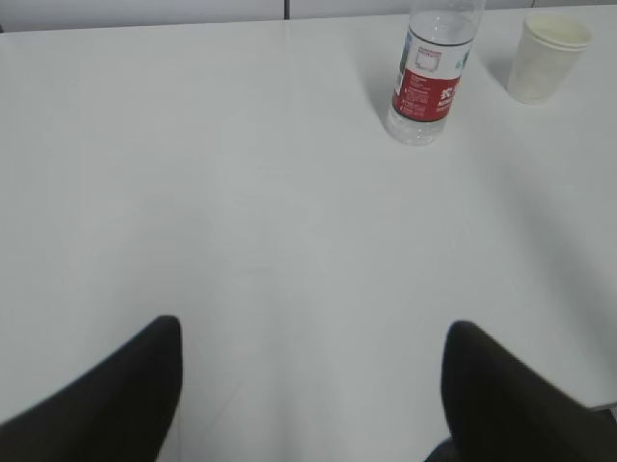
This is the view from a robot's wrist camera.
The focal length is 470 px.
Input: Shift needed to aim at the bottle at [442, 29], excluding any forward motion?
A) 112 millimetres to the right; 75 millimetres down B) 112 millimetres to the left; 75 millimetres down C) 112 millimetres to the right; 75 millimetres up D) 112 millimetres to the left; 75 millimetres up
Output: C
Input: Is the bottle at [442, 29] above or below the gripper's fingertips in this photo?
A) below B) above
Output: B
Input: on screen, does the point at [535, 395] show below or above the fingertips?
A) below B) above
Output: A
